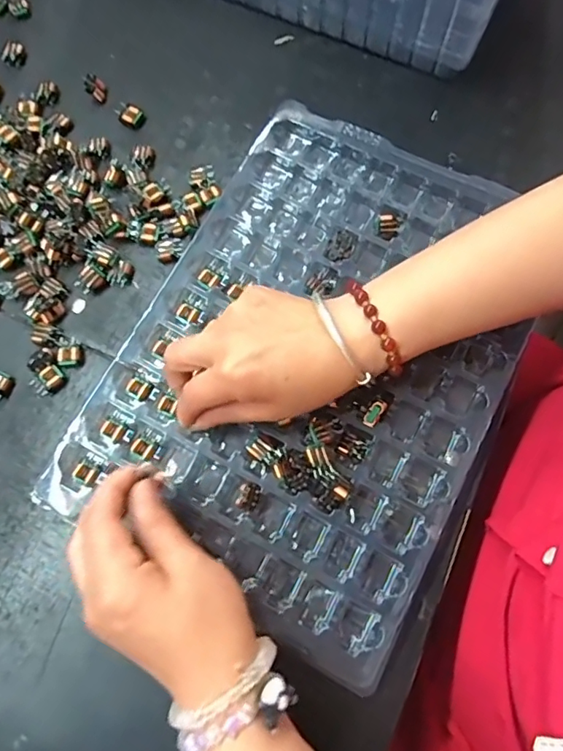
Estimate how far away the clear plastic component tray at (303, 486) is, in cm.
34.4
